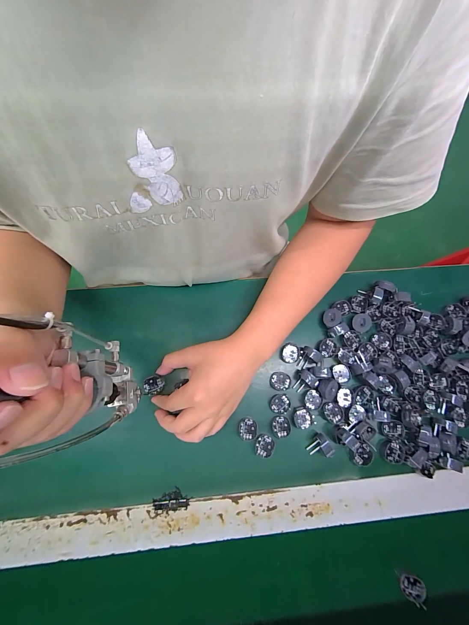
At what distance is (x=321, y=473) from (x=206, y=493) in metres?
0.153

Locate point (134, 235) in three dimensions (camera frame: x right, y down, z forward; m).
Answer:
(-0.103, -0.080, 0.267)

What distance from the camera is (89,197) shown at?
0.216 meters

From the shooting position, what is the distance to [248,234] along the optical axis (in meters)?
0.288

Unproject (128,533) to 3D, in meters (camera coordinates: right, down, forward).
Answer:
(-0.131, 0.273, 0.318)

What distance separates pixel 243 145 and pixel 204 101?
0.039m

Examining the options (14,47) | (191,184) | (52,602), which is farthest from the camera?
(52,602)

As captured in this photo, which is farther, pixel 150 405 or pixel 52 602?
pixel 52 602

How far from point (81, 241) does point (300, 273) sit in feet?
0.832

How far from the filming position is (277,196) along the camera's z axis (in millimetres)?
241

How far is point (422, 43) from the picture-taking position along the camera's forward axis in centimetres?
16.7

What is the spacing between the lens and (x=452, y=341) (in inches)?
15.25

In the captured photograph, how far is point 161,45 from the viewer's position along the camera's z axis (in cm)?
14.5

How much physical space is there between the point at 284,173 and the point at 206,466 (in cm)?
35.7

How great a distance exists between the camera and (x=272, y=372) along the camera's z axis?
37.6 cm

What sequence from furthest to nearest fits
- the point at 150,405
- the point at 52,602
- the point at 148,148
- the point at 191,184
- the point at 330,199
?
the point at 52,602, the point at 150,405, the point at 330,199, the point at 191,184, the point at 148,148

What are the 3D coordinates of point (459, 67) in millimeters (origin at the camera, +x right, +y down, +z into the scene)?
(166, -181, 190)

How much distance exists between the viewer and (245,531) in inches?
12.83

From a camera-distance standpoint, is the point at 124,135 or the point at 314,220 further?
the point at 314,220

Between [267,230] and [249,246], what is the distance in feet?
0.126

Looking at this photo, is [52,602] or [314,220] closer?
[314,220]

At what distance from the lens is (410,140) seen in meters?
0.235

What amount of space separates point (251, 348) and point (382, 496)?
0.267 metres
